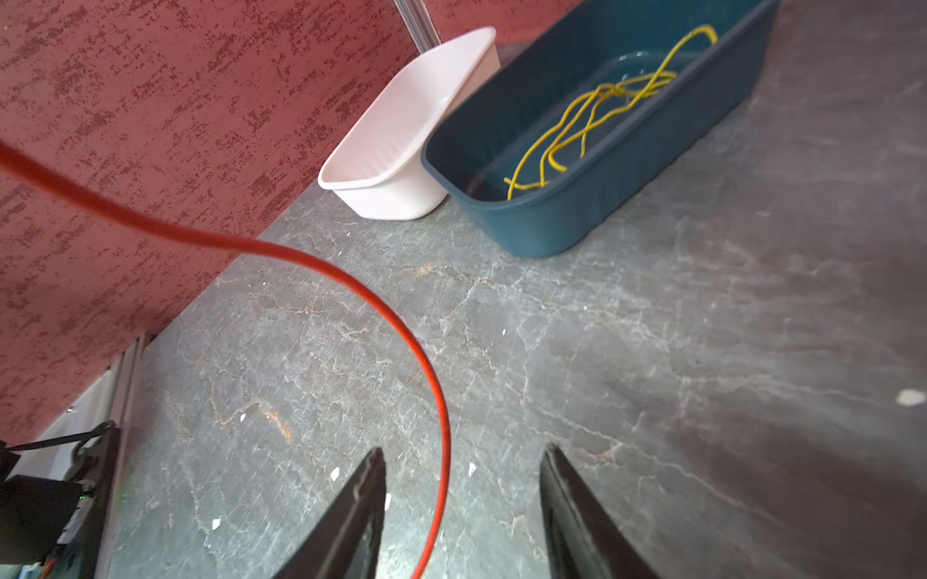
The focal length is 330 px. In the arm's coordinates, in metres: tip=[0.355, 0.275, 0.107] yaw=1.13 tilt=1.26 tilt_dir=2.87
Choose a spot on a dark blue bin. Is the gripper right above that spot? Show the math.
Dark blue bin: pixel (613, 39)
Going straight down, the gripper lands at: (545, 520)
Gap right in the picture ≈ 0.145 m
Gap up in the picture ≈ 0.336 m
Picture right, in the arm's axes = (cos(yaw), sin(yaw)) = (cos(1.13), sin(1.13)) = (0.427, 0.904)
Picture up, in the arm's axes = (-sin(yaw), cos(yaw)) = (-0.904, 0.427)
Move = gap right × picture right + gap up × picture up = 0.145 × (0.427, 0.904) + 0.336 × (-0.904, 0.427) = (-0.242, 0.275) m
Target = tip + move = (0.355, 0.275) + (-0.242, 0.275) = (0.113, 0.550) m
Distance to move = √((-0.242)² + 0.275²) = 0.366 m
Lined up (within 0.02 m)? 0.366 ≥ 0.02, so no
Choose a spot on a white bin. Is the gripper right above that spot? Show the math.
White bin: pixel (372, 143)
Going straight down, the gripper lands at: (545, 520)
Gap right in the picture ≈ -0.139 m
Gap up in the picture ≈ 0.389 m
Picture right, in the arm's axes = (cos(yaw), sin(yaw)) = (cos(1.13), sin(1.13)) = (0.427, 0.904)
Picture up, in the arm's axes = (-sin(yaw), cos(yaw)) = (-0.904, 0.427)
Move = gap right × picture right + gap up × picture up = -0.139 × (0.427, 0.904) + 0.389 × (-0.904, 0.427) = (-0.411, 0.040) m
Target = tip + move = (0.355, 0.275) + (-0.411, 0.040) = (-0.056, 0.315) m
Distance to move = √((-0.411)² + 0.040²) = 0.413 m
Lined up (within 0.02 m)? 0.413 ≥ 0.02, so no
